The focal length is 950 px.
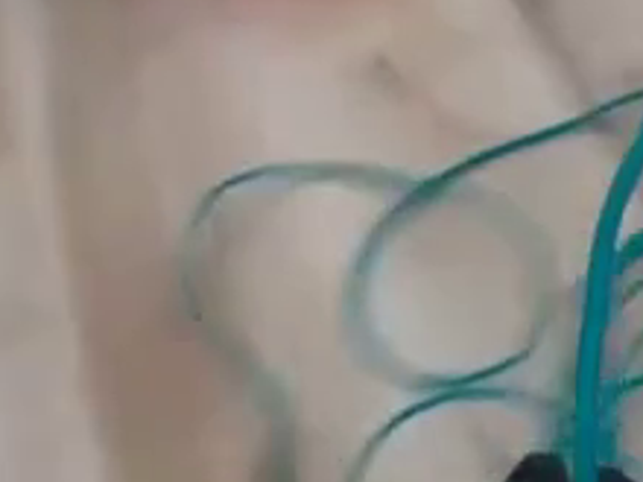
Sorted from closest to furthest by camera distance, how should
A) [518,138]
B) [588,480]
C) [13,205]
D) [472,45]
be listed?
1. [588,480]
2. [518,138]
3. [472,45]
4. [13,205]

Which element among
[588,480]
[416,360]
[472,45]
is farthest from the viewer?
[472,45]

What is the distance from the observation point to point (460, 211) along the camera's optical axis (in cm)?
28.4

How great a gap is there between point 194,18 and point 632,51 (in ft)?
0.547

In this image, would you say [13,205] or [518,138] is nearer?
[518,138]

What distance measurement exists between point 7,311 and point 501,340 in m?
0.162

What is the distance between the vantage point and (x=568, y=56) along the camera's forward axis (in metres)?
0.306

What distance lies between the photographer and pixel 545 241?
26.8 centimetres

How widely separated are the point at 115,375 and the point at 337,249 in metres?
0.075

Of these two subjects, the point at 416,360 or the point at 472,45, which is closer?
the point at 416,360

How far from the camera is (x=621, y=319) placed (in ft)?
0.805

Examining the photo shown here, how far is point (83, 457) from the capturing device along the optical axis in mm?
279

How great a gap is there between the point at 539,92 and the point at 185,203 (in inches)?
4.74

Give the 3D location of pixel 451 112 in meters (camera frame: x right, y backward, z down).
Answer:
(0.043, -0.309, -0.041)

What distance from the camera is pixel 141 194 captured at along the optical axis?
1.090 feet

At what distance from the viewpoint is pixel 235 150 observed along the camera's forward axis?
33.0cm

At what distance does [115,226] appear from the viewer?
0.328m

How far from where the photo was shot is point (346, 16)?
352 millimetres

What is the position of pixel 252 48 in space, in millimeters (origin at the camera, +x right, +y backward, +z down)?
(-22, -357, -68)

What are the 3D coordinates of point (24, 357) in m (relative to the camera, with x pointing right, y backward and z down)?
(-0.089, -0.308, 0.037)

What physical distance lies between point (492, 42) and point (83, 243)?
0.151m

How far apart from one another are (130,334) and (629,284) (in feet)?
0.494
